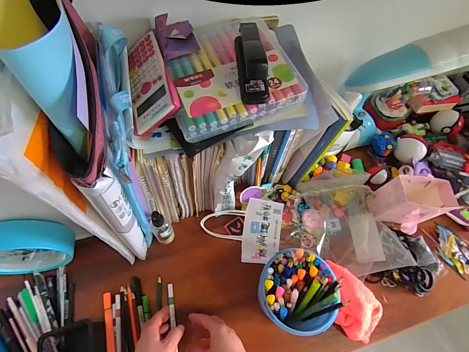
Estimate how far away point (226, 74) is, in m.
0.380
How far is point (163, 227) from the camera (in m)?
0.509
